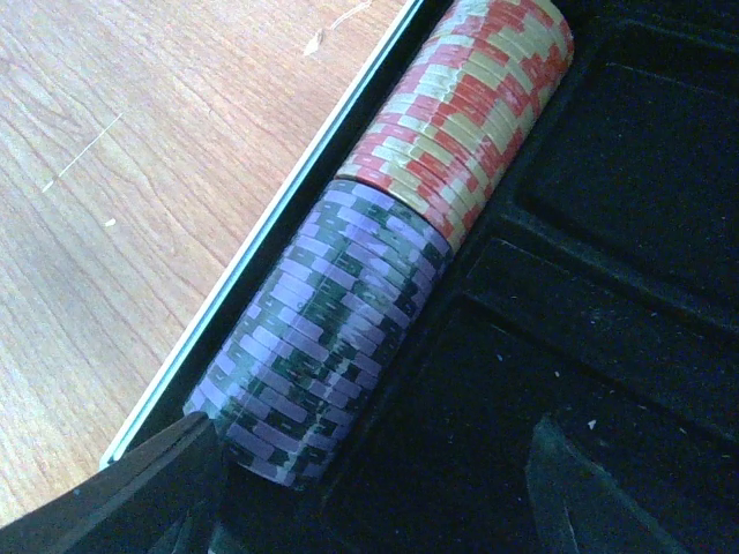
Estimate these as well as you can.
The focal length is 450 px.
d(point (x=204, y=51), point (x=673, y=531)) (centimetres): 22.1
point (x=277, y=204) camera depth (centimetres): 12.6
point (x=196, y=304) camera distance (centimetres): 16.1
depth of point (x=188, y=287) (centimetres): 16.3
